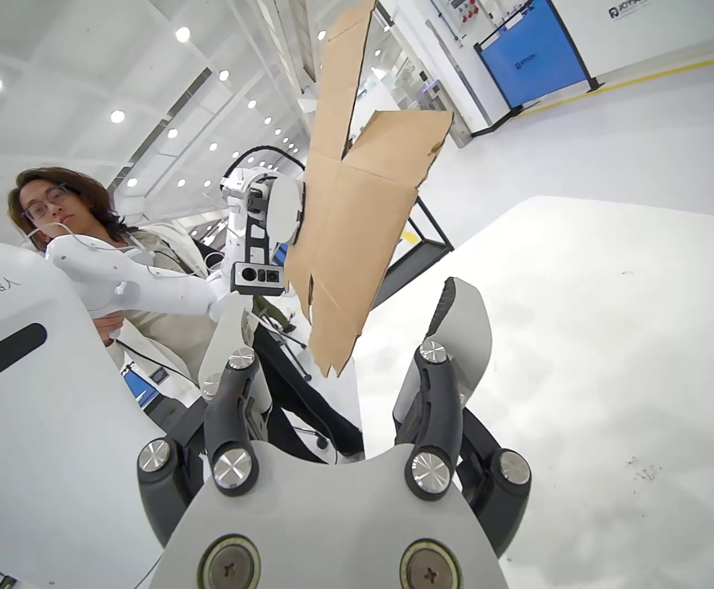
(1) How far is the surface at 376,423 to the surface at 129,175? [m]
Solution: Approximately 5.10 m.
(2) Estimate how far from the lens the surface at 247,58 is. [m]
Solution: Approximately 3.81 m.
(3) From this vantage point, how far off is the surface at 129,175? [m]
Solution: Approximately 3.87 m.
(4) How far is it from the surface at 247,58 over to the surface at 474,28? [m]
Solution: Approximately 3.21 m.
